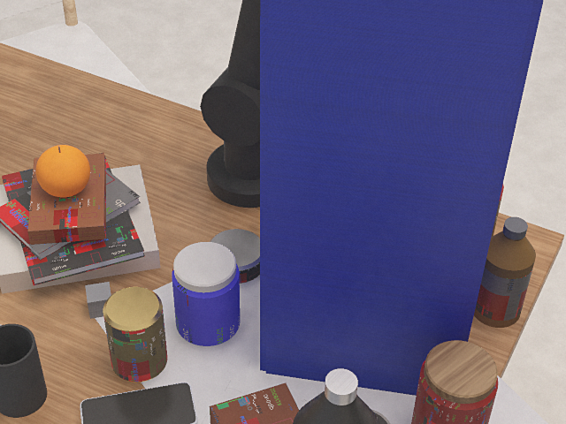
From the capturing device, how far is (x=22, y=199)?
4.791ft

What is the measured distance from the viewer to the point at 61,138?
1.667 m

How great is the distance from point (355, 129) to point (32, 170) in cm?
68.5

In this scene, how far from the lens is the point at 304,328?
1.238 meters

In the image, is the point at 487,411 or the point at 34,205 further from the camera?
the point at 34,205

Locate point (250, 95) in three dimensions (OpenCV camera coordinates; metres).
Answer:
(-0.046, -0.164, 1.409)

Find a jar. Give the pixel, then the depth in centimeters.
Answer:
(206, 293), 127.3 centimeters

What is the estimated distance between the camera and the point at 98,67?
2173 millimetres

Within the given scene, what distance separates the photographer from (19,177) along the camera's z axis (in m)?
1.516

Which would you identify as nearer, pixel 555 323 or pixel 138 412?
pixel 138 412

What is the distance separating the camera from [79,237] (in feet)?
4.568

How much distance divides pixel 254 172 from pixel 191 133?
0.197 metres

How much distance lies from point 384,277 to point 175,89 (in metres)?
1.843

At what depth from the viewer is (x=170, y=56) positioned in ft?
9.905

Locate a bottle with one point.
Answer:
(506, 276)

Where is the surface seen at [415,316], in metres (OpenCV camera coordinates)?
(0.157, 0.125, 1.190)

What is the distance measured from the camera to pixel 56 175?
137.6 centimetres

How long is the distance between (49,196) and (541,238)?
731 mm

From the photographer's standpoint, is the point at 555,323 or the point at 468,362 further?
the point at 555,323
